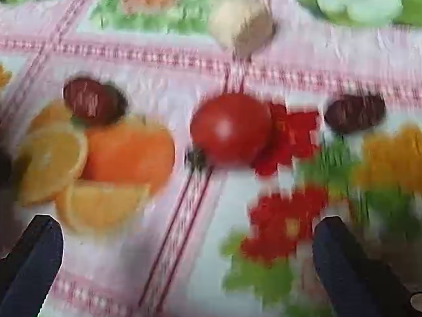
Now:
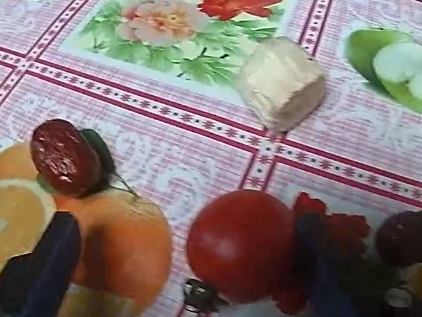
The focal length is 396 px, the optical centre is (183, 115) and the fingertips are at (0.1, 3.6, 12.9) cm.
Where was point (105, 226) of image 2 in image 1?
[123, 141]
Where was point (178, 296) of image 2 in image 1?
[182, 177]
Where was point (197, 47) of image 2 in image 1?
[179, 11]
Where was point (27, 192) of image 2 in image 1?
[63, 132]
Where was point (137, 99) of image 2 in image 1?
[139, 54]
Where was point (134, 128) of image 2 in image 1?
[139, 74]
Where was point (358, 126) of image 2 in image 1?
[307, 46]
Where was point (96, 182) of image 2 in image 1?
[115, 112]
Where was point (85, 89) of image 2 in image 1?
[99, 54]
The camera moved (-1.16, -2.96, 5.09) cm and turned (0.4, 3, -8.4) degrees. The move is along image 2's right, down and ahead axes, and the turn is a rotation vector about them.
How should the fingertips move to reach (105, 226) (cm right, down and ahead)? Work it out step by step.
In image 1: (123, 141)
Lens distortion: small
Corrected for the turn = (123, 141) rotated by (-0.4, -3, 8.4) degrees = (98, 133)
Shift in y = 133 - 226 = -93 px
Pixels from centre = 133 - 115 = 18 px
Depth = (focal length · move down - pixels from centre · move ahead) / shift = (396 · (-2.96) - 18 · 5.09) / (-93) = (-1172.16 - 91.62) / (-93) = -1263.78 / (-93) = 13.6 cm
Right of the camera ≈ -2.8 cm
Down from the camera ≈ 3.9 cm
Offset = (right, down, depth) - fingertips = (-2.8, 3.9, 13.6) - (0.1, 3.6, 12.9) = (-2.9, 0.3, 0.7) cm
Would closing now pinch that exact spot? maybe
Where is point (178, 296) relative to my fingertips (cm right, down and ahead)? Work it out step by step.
In image 1: (182, 177)
Lens distortion: too large to triangulate
Depth ≈ 11.5 cm
Right of the camera ≈ -0.2 cm
Down from the camera ≈ 5.7 cm
Offset = (right, down, depth) - fingertips = (-0.2, 5.7, 11.5) - (0.1, 3.6, 12.9) = (-0.3, 2.1, -1.4) cm
Would closing now pinch that exact spot? maybe
